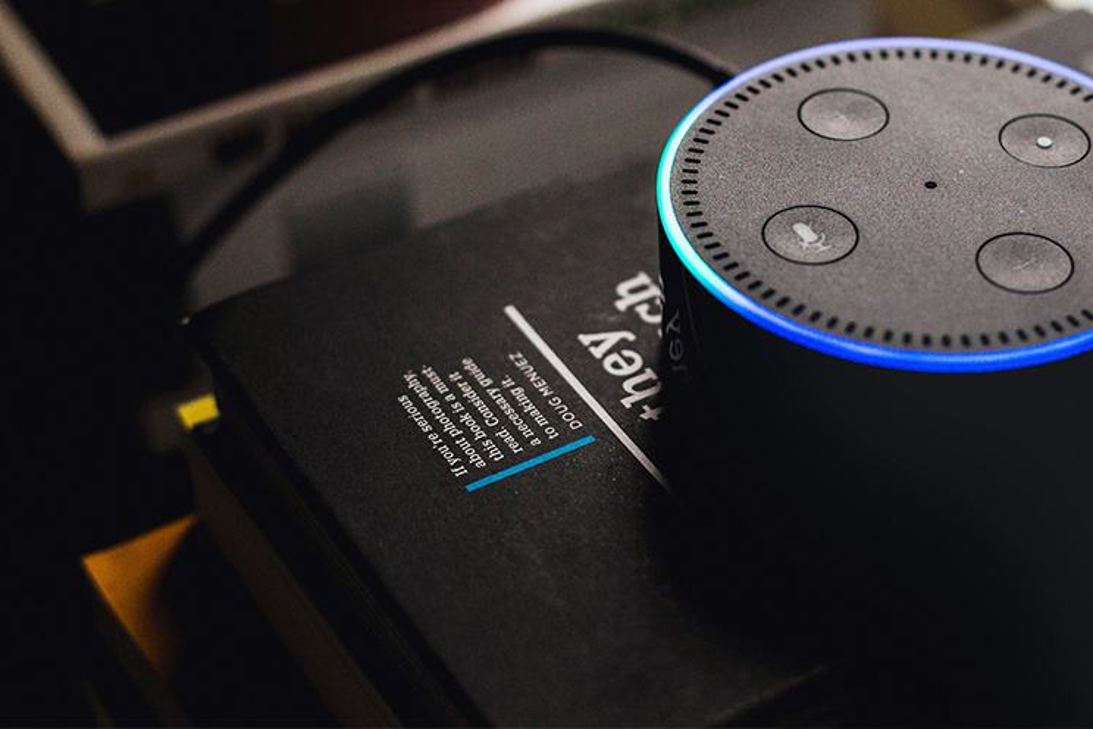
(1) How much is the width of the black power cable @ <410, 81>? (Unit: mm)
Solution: 4 mm, roughly.
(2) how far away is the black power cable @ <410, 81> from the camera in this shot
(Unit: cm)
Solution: About 47.9 cm.
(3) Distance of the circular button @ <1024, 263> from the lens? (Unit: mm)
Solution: Approximately 377 mm.
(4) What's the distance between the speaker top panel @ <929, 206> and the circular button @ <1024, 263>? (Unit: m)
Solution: Somewhere around 0.019 m.
